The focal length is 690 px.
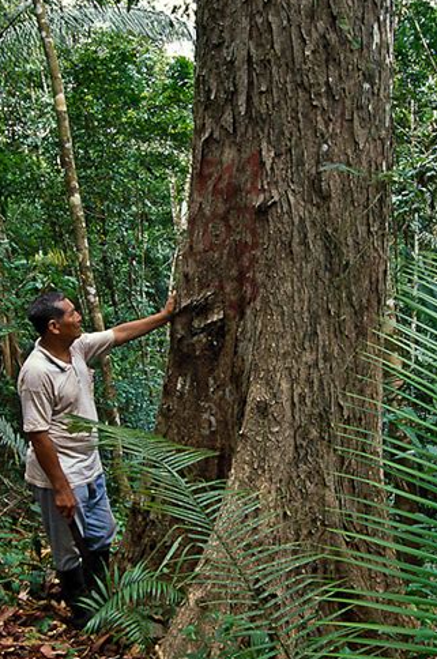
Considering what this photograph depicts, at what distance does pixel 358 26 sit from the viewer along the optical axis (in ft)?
8.34

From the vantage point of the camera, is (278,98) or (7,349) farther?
(7,349)

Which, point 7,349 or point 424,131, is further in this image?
point 7,349

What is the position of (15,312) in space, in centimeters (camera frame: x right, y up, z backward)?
(-209, 17, -704)

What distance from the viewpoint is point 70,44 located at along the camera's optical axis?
32.9 ft

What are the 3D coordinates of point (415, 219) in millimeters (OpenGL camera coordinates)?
(1202, 667, -4204)

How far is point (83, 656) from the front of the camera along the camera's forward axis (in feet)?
8.68

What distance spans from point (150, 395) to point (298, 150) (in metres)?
6.64

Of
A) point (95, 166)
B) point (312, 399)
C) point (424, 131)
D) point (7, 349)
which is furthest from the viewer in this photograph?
point (95, 166)

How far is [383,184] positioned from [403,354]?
1543 millimetres

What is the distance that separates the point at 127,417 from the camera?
8.67 m

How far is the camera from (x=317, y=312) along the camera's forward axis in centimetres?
246

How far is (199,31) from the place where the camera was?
8.82 feet

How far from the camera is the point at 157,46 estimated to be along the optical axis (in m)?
11.8

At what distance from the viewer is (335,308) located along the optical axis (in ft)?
8.12

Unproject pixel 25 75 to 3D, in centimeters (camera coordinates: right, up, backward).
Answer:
(-311, 409, -1108)

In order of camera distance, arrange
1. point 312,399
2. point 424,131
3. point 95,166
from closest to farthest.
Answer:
point 312,399, point 424,131, point 95,166

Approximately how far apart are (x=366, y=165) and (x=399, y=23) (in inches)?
161

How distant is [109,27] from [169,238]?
3349 millimetres

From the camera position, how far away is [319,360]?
2.44m

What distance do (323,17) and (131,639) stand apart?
7.69 ft

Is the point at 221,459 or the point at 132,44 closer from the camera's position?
the point at 221,459

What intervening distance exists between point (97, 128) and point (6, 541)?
258 inches
